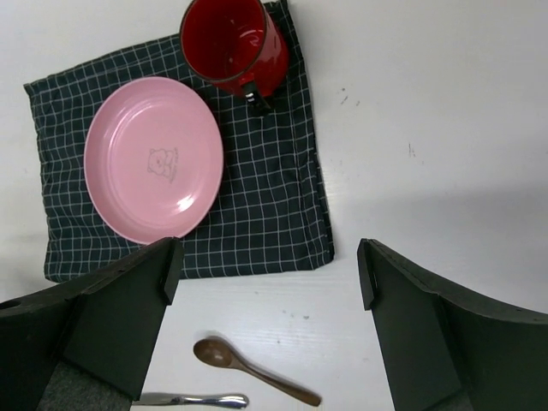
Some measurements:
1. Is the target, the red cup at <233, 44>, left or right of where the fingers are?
It's left for the red cup at <233, 44>.
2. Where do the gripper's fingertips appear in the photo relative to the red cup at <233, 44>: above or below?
The gripper's fingertips appear below the red cup at <233, 44> in the photo.
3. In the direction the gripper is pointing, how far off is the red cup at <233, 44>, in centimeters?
29.4 centimeters in the pointing direction.
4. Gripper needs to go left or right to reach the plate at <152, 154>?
Hmm, left.
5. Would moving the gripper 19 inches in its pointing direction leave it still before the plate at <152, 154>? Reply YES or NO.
NO
